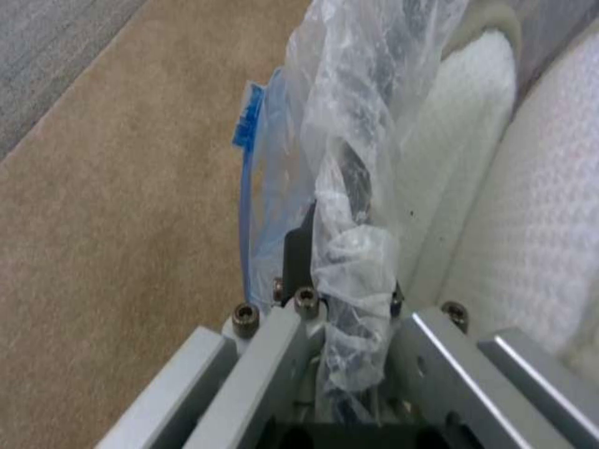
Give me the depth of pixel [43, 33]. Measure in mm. Depth: 593 mm.
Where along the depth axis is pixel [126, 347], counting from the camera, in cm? About 35.6 cm.
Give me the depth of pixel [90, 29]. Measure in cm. Somewhere near 61.6 cm.
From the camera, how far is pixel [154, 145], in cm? It's roughly 49.8 cm from the lens.
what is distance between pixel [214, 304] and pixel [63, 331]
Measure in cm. 17.4 cm
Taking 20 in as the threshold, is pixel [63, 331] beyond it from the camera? Nope.
